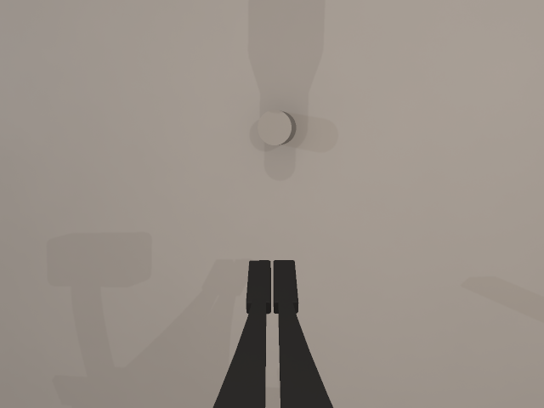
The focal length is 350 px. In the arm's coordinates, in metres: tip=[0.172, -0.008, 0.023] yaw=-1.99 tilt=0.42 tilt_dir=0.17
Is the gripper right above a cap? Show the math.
Cap: at (276, 127)
Going straight down, the gripper lands at: (295, 229)
Offset right in the picture ≈ -0.010 m
Offset up in the picture ≈ 0.069 m
Picture right, in the arm's axes = (cos(yaw), sin(yaw)) = (cos(-1.99), sin(-1.99)) = (-0.407, -0.913)
Picture up, in the arm's axes = (-sin(yaw), cos(yaw)) = (0.913, -0.407)
Move = offset right × picture right + offset up × picture up = -0.010 × (-0.407, -0.913) + 0.069 × (0.913, -0.407) = (0.067, -0.019) m
New position = tip + move = (0.172, -0.008) + (0.067, -0.019) = (0.239, -0.027) m
Distance to move = √(0.067² + (-0.019)²) = 0.070 m
Lined up (within 0.02 m)? 0.070 ≥ 0.02, so no
